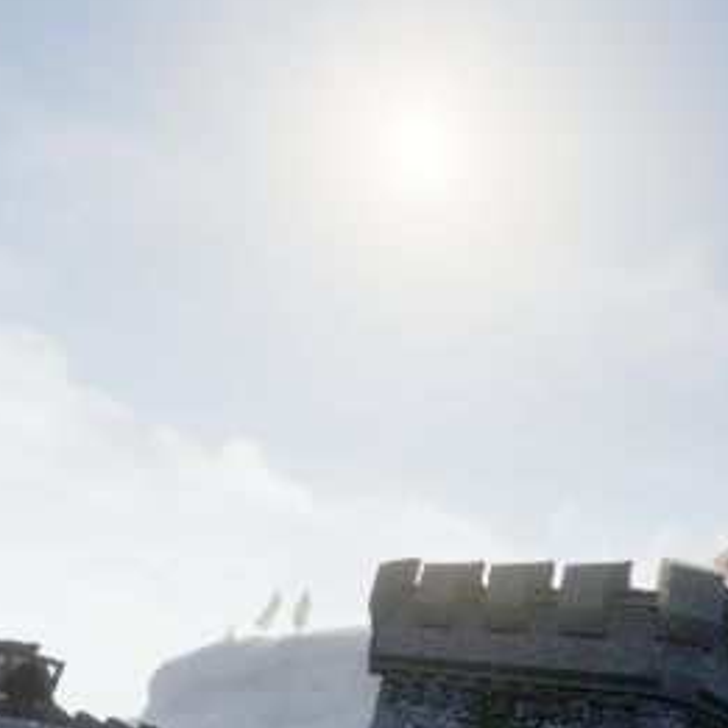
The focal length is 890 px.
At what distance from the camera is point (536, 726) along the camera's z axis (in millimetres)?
22152

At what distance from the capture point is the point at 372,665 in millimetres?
26682

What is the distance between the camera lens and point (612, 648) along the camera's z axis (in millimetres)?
21158

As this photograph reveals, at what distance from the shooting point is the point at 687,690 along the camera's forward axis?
19.6 metres

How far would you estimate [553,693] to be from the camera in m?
22.3

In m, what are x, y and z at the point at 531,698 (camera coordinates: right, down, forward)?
(4.54, 8.93, 22.47)

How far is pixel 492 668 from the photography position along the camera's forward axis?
23523 millimetres

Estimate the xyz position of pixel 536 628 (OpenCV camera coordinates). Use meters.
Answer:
(4.80, 7.25, 23.07)

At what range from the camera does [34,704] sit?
175ft

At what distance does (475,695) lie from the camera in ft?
78.2

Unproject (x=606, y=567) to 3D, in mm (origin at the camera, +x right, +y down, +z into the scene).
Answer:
(6372, 5360, 21868)

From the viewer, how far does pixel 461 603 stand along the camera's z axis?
2536 cm
